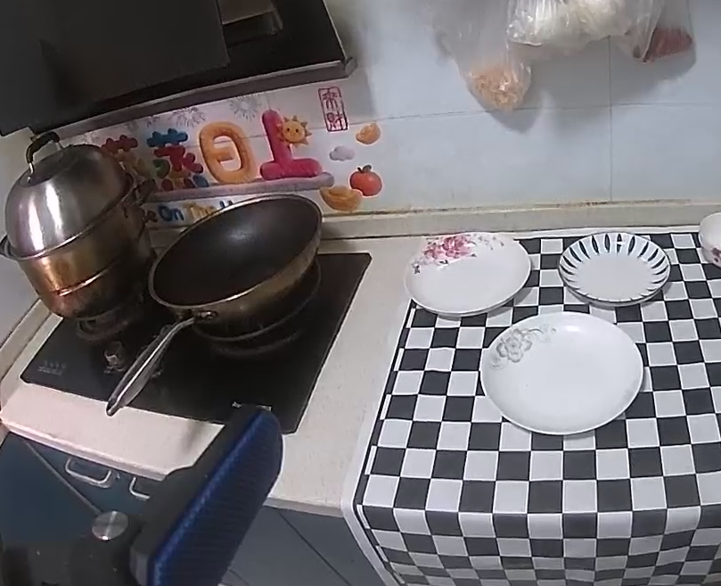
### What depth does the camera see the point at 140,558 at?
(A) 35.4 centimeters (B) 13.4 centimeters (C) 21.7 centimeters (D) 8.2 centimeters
(D)

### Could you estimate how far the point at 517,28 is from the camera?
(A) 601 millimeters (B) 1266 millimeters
(A)

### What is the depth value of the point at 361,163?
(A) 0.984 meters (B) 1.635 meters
(A)

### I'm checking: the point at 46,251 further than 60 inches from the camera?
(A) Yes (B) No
(B)

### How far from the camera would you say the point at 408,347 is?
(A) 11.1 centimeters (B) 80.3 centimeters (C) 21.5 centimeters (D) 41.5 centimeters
(B)

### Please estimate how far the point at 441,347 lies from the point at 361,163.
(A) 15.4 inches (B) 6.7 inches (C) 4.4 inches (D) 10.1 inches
(A)

